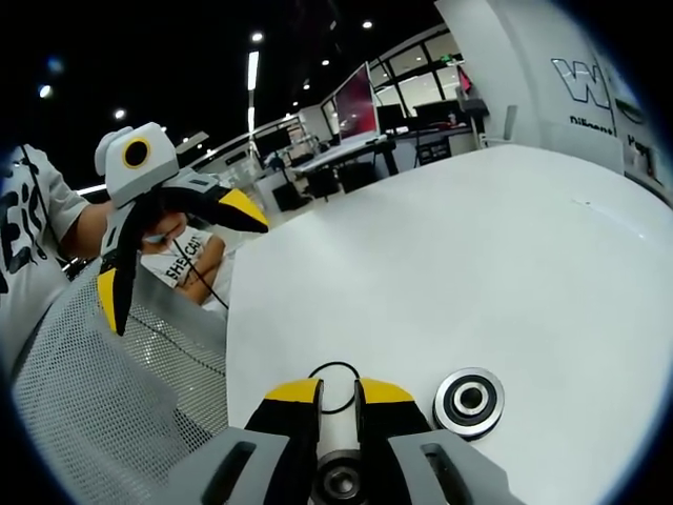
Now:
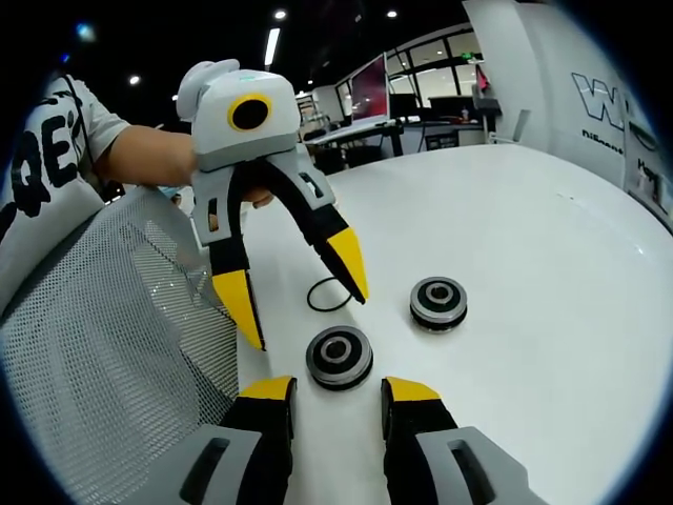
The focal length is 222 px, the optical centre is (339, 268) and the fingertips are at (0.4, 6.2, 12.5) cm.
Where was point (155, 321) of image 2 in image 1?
[145, 396]
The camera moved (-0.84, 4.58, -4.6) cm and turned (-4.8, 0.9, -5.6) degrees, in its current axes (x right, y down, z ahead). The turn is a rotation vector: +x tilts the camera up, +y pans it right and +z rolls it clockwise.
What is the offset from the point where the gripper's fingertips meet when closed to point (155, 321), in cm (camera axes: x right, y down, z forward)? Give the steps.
In image 1: (145, 396)
Lens distortion: too large to triangulate
Depth by eye ≈ 17.8 cm
Right of the camera ≈ -20.5 cm
Down from the camera ≈ 5.9 cm
Offset = (right, down, depth) - fingertips = (-20.5, 5.9, 17.8) - (0.4, 6.2, 12.5) = (-20.9, -0.3, 5.3) cm
Would the fingertips close on that exact spot? no
